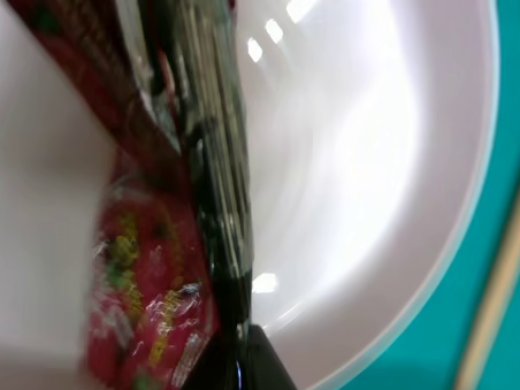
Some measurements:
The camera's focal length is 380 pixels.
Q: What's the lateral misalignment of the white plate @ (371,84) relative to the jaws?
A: Right: 0.038 m
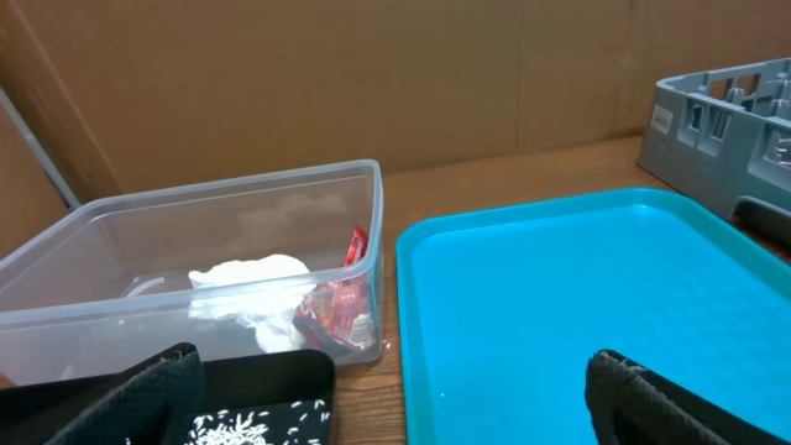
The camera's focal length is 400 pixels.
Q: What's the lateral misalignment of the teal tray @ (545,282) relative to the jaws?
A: Right: 0.131 m
